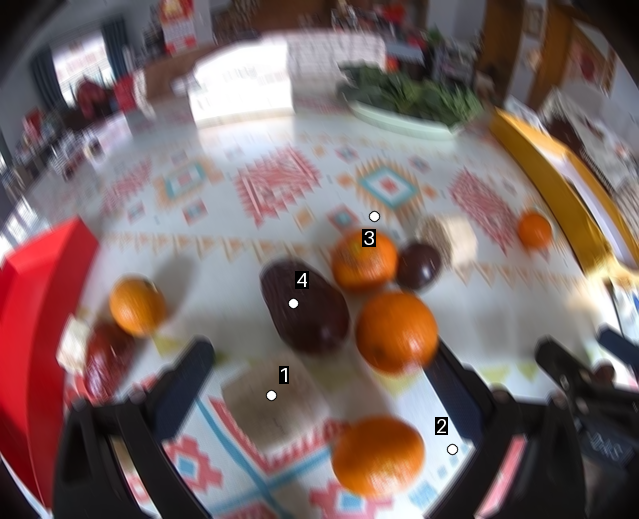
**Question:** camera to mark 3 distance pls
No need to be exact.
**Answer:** Maybe 17 centimeters.

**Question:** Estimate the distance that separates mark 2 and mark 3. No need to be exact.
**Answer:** The distance is about 15 centimeters.

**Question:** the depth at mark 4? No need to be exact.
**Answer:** Approximately 10 centimeters.

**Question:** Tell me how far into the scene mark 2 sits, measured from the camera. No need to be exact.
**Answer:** Roughly 8 centimeters from the viewpoint.

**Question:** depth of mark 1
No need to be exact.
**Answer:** The camera is 7 centimeters from mark 1.

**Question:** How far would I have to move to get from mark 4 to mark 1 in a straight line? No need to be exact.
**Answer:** Estimated: 4 centimeters.

